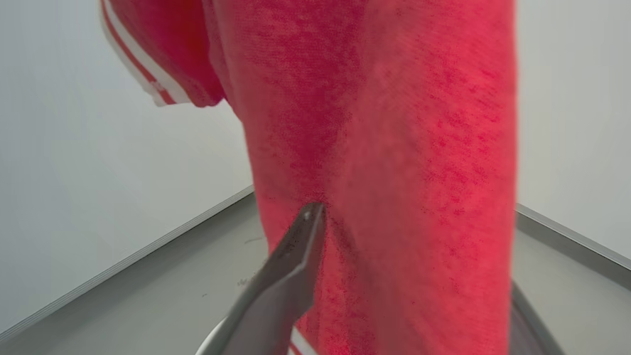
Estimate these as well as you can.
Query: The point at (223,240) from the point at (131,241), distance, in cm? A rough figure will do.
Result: 17 cm
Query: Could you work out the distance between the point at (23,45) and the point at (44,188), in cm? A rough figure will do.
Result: 17 cm
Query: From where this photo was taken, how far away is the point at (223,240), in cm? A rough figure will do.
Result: 71 cm
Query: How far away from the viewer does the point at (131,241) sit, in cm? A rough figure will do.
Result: 57 cm
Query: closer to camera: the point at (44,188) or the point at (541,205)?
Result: The point at (44,188)
